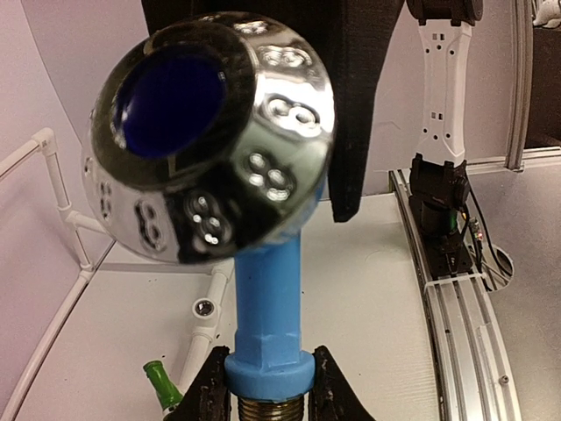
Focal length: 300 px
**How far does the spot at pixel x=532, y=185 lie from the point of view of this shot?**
47.1 cm

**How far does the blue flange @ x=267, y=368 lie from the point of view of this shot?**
6.9 cm

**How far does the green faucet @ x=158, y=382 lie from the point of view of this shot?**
23.9 cm

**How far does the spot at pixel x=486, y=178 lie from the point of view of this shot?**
53.7 cm

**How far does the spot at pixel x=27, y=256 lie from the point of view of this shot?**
49.7 cm

